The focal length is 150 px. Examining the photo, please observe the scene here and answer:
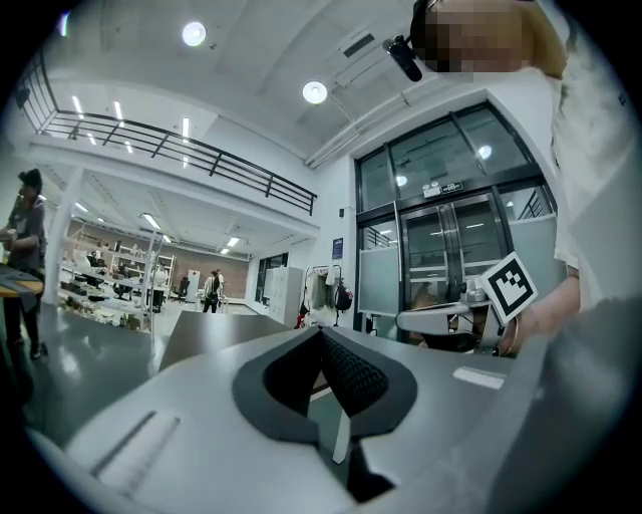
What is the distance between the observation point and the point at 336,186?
146.42 inches

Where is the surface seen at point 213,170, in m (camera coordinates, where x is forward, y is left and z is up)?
(2.427, 2.174, 1.717)

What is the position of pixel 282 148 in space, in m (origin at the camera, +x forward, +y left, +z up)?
(3.776, 1.125, 3.111)

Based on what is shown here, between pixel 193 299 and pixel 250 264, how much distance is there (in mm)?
3199

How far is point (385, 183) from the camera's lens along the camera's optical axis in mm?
3136

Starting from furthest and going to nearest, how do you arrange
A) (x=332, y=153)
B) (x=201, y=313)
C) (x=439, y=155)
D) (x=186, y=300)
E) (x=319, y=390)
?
(x=186, y=300) → (x=332, y=153) → (x=439, y=155) → (x=201, y=313) → (x=319, y=390)

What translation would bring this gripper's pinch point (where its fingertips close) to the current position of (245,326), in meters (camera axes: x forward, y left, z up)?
(0.903, 0.582, -0.487)

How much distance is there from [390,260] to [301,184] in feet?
10.32

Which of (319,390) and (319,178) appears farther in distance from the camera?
(319,178)

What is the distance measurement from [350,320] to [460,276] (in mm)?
2042

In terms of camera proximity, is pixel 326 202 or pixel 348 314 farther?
pixel 326 202

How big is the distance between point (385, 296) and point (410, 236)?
3.832 feet

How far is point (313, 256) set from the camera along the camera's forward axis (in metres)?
3.82

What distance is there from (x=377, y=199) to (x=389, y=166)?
82.1 cm

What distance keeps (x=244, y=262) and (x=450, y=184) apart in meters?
8.18

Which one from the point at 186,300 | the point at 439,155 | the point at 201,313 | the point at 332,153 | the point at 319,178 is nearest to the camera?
the point at 201,313

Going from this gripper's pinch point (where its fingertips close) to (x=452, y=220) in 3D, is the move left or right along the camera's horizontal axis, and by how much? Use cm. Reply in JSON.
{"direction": "right", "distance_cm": 205.4}

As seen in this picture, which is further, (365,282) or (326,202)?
(326,202)

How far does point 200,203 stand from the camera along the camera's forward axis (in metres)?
2.27

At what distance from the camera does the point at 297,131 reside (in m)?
3.71

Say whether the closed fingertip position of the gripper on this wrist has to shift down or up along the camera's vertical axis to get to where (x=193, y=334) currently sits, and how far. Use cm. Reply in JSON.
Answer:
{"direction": "down", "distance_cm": 38.7}

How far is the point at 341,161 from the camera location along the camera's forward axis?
3.81 m

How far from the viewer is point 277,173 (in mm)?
3559

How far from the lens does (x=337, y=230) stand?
336.1 centimetres

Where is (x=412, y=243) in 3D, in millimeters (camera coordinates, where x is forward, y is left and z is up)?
(2384, -1582, 207)

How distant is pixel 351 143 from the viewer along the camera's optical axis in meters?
3.63

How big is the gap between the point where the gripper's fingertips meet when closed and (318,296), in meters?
2.74
